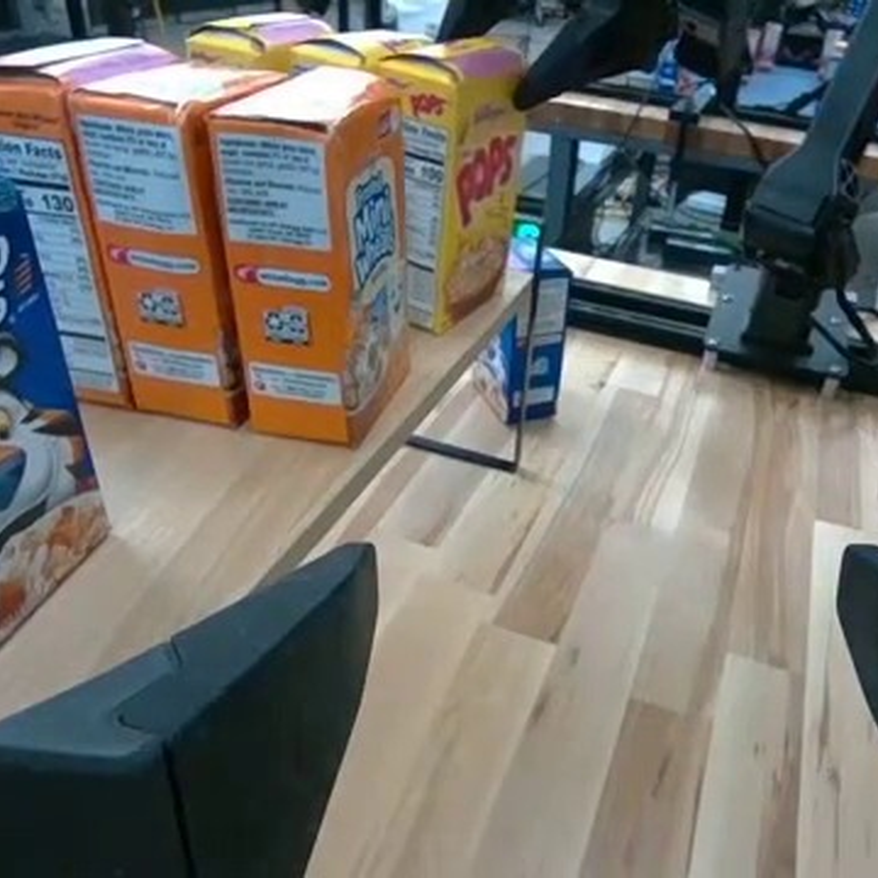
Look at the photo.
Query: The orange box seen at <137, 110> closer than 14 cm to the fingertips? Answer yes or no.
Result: no
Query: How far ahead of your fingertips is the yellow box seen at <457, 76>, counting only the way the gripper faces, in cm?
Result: 26.1 cm
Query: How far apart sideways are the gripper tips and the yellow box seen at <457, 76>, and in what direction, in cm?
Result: left 4.8 cm
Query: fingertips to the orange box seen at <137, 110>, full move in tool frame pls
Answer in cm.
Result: left 13.9 cm, then up 7.0 cm, then forward 16.9 cm
